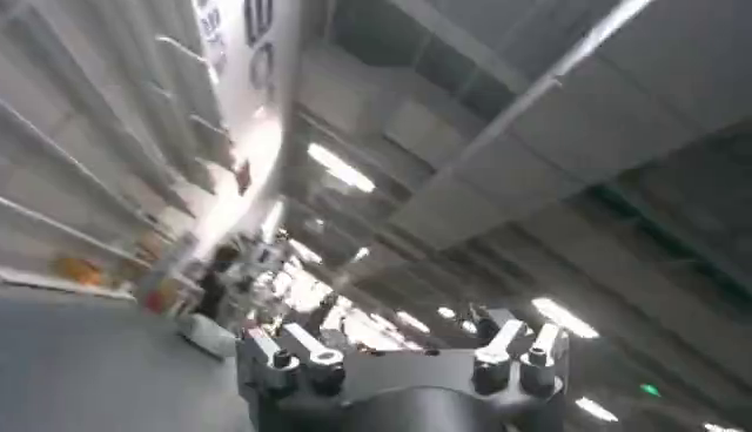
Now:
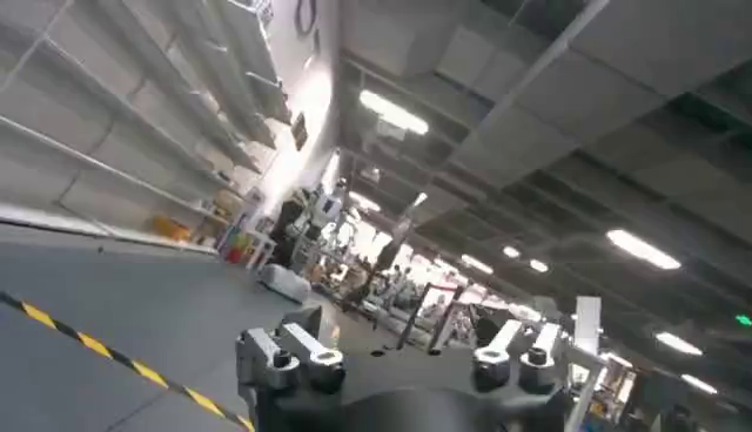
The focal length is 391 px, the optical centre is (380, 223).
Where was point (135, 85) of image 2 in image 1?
[59, 118]
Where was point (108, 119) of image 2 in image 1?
[20, 152]
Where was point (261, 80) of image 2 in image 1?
[206, 126]
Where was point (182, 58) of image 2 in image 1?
[119, 96]
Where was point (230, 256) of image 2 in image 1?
[149, 302]
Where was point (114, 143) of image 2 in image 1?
[22, 177]
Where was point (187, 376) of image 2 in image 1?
out of view
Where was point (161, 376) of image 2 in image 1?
out of view
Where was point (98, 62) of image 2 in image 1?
[16, 91]
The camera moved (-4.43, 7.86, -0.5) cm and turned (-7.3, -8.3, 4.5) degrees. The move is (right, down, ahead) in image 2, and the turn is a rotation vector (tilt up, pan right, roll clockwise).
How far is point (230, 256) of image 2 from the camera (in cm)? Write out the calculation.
Same point in image 1: (149, 302)
Lens distortion: small
Without the rotation = (149, 302) rotated by (7.3, 8.3, -4.5) degrees = (228, 262)
Disparity in y = 262 - 256 = 6 px, too small to triangulate
Depth ≈ 455.5 cm
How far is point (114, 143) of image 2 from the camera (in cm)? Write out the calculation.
Same point in image 1: (22, 177)
Lens distortion: small
Without the rotation = (22, 177) rotated by (7.3, 8.3, -4.5) degrees = (106, 157)
Disparity in y = 157 - 143 = 14 px
Pixels from centre = 157 - 223 = -66 px
Depth = (focal length · move down - pixels from centre · move ahead) / disparity = (391 · 7.86 - (-66) · (-0.5)) / 14 = (3073.26 - 33) / 14 = 3040.26 / 14 = 217.2 cm
